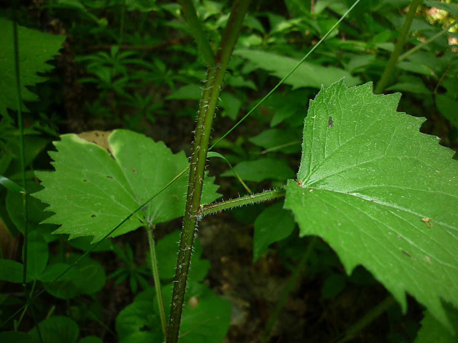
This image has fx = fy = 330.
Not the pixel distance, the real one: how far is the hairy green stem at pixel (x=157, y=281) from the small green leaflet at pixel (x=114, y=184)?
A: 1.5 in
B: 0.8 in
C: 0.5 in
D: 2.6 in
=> D
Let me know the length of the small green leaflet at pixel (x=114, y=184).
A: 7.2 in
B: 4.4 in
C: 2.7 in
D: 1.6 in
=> B
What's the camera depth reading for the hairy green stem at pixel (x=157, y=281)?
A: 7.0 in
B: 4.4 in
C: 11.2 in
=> A
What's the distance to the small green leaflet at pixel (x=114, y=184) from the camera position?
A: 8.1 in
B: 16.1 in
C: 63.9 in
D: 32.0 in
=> A
